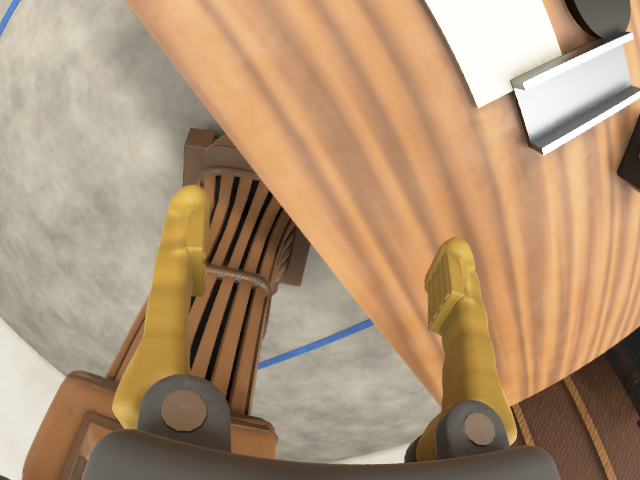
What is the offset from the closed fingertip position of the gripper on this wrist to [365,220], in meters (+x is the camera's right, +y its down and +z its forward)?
(0.040, -0.017, 0.154)

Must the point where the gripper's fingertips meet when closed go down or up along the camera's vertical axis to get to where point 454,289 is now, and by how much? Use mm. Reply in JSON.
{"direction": "down", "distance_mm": 19}

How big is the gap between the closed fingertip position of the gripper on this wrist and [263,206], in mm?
736

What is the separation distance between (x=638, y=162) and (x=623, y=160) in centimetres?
2.4

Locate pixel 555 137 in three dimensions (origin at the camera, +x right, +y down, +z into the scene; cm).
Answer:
(21.4, -9.3, 21.7)

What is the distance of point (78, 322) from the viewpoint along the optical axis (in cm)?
155.8

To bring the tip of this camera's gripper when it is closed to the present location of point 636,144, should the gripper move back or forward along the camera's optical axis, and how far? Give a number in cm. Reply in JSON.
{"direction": "forward", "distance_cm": 7.9}

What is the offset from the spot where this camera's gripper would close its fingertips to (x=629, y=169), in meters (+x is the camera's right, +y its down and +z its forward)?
(0.355, -0.081, 0.092)

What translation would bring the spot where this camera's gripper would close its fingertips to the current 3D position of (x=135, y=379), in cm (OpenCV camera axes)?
(-4.1, 3.0, -8.3)

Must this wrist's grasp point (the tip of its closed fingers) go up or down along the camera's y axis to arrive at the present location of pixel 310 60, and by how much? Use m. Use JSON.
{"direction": "up", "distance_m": 0.137}

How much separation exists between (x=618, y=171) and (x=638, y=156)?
3.5 centimetres

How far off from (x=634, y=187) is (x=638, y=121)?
0.080 m

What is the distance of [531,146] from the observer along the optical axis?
9.34 inches

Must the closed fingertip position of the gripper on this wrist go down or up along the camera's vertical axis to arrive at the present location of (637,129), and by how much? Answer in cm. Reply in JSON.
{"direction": "up", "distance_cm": 12.8}

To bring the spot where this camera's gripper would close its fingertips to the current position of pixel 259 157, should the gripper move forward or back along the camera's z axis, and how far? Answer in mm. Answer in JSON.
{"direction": "forward", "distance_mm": 121}

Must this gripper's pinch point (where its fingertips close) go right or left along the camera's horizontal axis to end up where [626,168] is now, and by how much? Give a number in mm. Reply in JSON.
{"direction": "right", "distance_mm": 355}

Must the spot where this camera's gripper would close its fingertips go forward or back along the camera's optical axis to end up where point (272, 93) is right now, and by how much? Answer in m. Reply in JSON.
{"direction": "forward", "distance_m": 0.092}

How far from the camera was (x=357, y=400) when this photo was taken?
1917mm

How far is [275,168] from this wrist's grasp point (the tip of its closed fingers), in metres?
0.146

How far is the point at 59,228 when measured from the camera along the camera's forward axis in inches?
46.54
